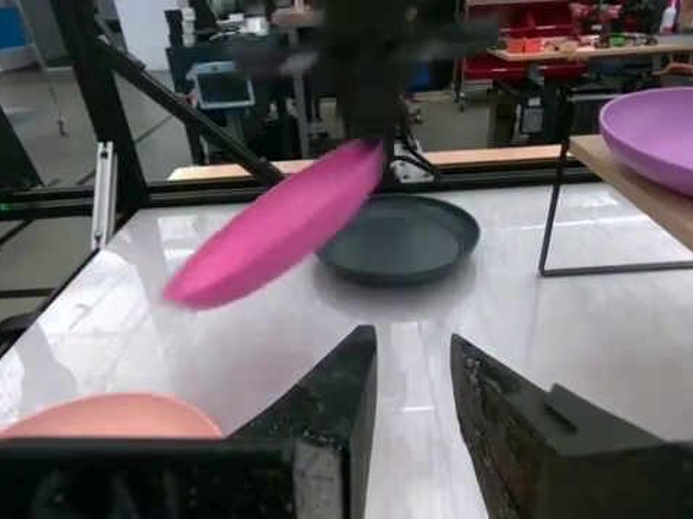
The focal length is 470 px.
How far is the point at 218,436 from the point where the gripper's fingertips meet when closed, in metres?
0.227

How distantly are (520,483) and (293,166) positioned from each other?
70.6cm

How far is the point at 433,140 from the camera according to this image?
2.978m

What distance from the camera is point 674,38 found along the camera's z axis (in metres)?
2.491

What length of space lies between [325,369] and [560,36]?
10.686 ft

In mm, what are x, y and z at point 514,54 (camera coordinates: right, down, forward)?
(906, -1107, 2478)

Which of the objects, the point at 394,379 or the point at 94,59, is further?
the point at 94,59

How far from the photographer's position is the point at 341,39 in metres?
0.301

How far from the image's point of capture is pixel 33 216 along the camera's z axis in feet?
2.233

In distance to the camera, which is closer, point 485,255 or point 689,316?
point 689,316

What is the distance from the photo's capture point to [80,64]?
22.12 inches

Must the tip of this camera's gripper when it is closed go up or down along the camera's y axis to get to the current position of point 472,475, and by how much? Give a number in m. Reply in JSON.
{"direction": "down", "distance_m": 0.115}

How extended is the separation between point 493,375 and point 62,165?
348.9cm

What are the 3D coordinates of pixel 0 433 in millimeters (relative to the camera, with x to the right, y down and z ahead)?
(-230, 116, 315)

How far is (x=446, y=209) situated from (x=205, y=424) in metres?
0.365

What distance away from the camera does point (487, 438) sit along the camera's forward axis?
8.0 cm

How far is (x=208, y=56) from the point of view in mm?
2172

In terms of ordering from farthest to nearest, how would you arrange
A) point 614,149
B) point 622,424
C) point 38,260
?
point 38,260 > point 614,149 > point 622,424

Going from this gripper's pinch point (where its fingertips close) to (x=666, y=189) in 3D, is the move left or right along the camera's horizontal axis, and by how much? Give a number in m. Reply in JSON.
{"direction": "right", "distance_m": 0.191}

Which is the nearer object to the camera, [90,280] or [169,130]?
[90,280]

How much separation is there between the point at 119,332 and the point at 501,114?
261.5 centimetres

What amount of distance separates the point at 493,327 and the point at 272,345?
19.2cm

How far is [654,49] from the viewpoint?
7.746ft

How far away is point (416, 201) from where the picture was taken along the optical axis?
22.74 inches

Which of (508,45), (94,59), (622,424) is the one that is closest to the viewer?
(622,424)

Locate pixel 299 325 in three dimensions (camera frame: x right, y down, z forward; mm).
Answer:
(-42, 59, 424)

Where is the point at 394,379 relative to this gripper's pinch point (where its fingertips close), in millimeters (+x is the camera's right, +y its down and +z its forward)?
(23, 74, 251)
